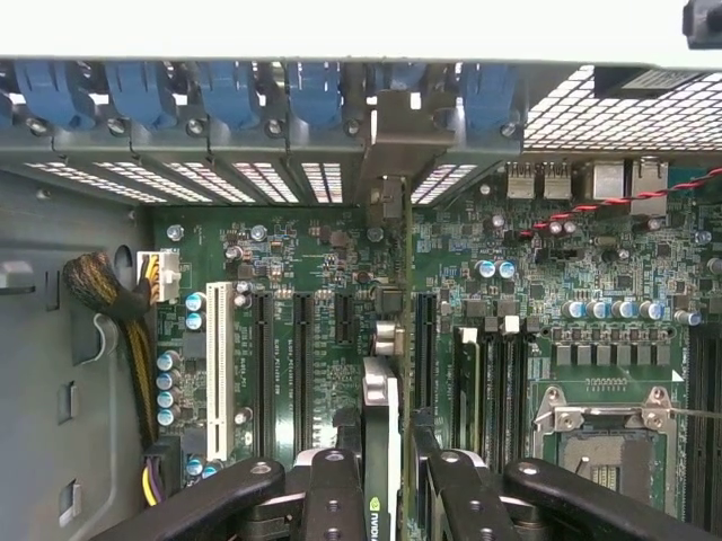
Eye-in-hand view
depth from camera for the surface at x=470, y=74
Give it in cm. 10.0
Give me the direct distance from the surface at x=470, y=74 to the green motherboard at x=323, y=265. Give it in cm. 13.8
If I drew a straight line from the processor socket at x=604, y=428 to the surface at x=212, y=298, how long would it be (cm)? 20.9
